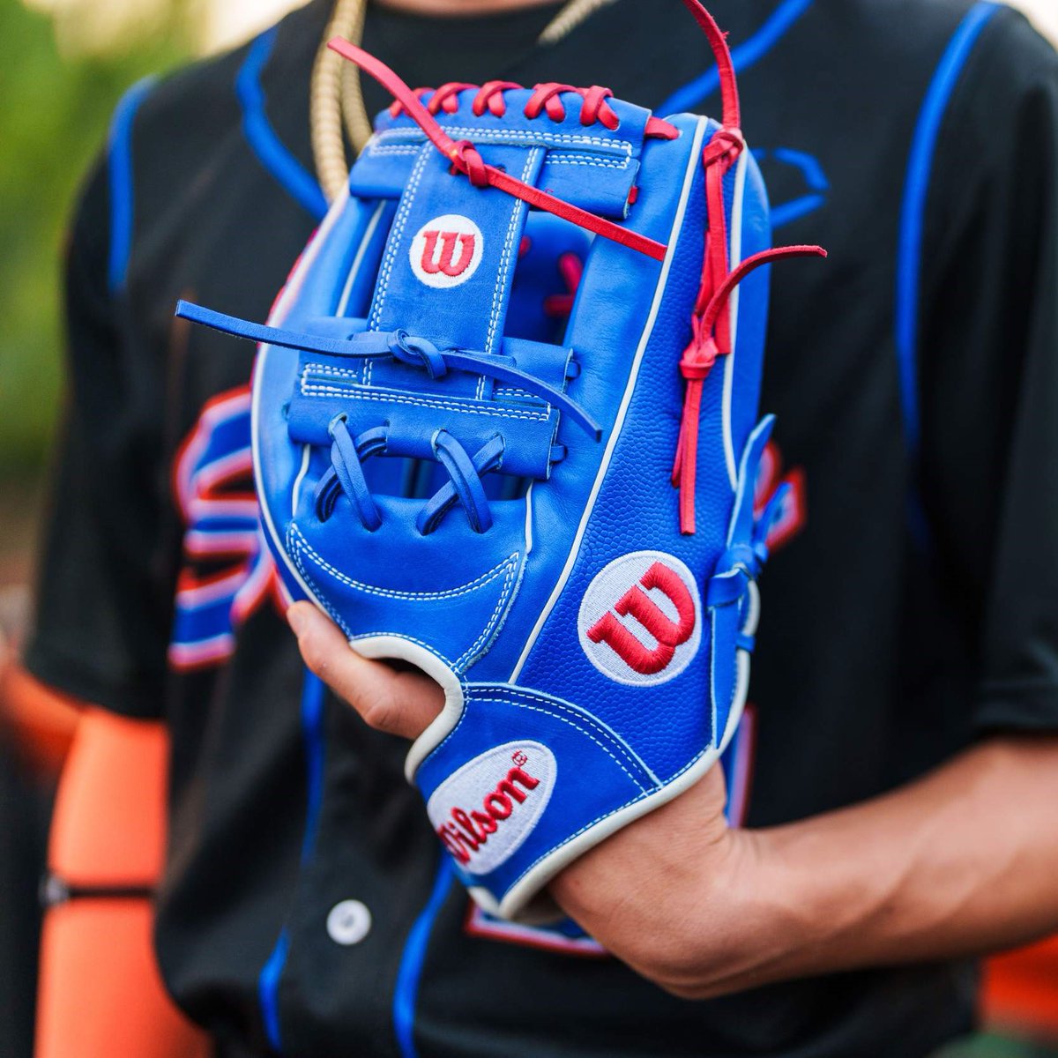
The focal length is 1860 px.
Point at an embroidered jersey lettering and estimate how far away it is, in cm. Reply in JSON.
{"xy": [217, 534], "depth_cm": 76.6}
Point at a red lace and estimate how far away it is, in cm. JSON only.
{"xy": [483, 170], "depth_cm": 60.8}
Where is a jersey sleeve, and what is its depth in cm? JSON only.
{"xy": [105, 498], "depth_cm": 85.5}
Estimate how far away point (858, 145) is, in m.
0.667
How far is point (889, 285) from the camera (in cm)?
66.0
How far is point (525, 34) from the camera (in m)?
0.723
